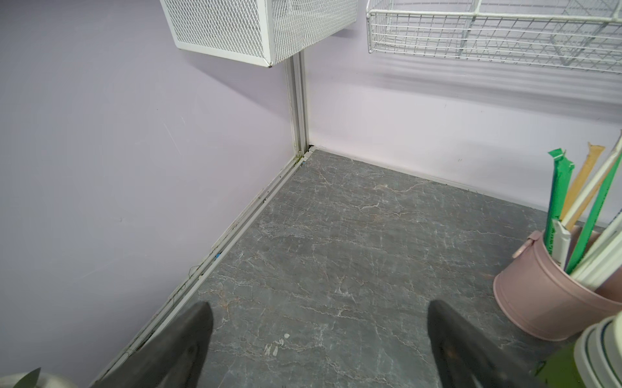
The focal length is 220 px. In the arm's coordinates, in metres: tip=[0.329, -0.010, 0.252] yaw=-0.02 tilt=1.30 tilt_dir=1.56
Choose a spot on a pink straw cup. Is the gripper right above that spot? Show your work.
Pink straw cup: pixel (545, 302)
Spot straight below the gripper: below the picture
Offset right in the picture ≈ 0.275 m
Offset up in the picture ≈ 0.072 m
Picture right, in the arm's axes = (cos(yaw), sin(yaw)) = (cos(-0.02), sin(-0.02)) = (1.000, -0.020)
Picture up, in the arm's axes = (-sin(yaw), cos(yaw)) = (0.020, 1.000)
Move = offset right × picture right + offset up × picture up = 0.275 × (1.000, -0.020) + 0.072 × (0.020, 1.000) = (0.276, 0.066) m
Goal = tip + move = (0.329, -0.010) + (0.276, 0.066) = (0.605, 0.056) m
Distance to move = √(0.276² + 0.066²) = 0.284 m
Lined up (within 0.02 m)? 0.284 ≥ 0.02, so no
